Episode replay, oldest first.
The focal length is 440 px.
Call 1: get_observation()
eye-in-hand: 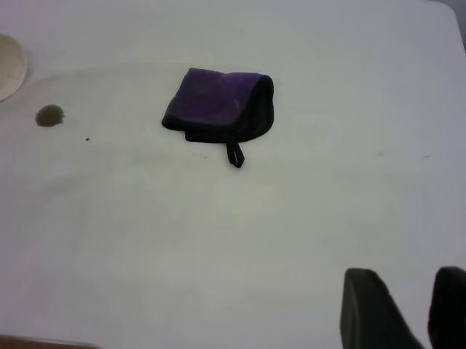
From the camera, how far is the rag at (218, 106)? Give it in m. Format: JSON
{"estimate_m": 0.581}
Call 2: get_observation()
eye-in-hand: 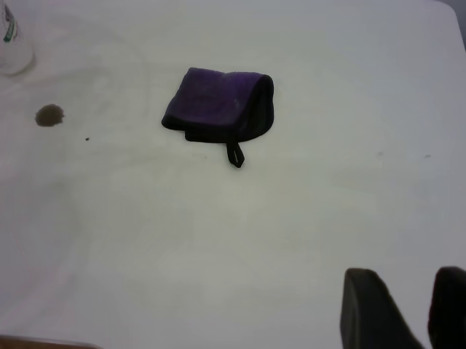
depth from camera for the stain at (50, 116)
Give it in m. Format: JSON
{"estimate_m": 0.584}
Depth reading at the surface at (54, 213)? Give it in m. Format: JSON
{"estimate_m": 0.514}
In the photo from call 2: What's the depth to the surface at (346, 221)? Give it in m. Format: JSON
{"estimate_m": 0.508}
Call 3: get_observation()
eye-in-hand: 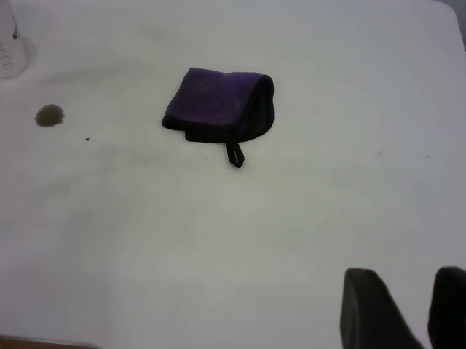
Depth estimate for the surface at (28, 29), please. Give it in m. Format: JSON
{"estimate_m": 0.662}
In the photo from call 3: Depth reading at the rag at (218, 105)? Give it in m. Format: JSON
{"estimate_m": 0.580}
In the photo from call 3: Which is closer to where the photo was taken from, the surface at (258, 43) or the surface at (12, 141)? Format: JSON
{"estimate": "surface at (12, 141)"}
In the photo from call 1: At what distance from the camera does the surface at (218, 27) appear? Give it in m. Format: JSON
{"estimate_m": 0.667}
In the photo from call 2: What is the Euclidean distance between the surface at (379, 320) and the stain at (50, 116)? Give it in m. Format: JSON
{"estimate_m": 0.568}
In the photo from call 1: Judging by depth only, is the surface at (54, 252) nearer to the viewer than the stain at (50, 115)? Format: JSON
{"estimate": true}
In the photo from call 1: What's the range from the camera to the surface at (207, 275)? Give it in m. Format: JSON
{"estimate_m": 0.477}
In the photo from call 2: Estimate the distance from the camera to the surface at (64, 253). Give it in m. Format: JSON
{"estimate_m": 0.490}
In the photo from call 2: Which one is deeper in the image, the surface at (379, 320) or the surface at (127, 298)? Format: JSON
{"estimate": "surface at (127, 298)"}
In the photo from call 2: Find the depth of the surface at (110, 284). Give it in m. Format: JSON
{"estimate_m": 0.472}
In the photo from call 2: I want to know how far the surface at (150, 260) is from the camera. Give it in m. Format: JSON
{"estimate_m": 0.485}
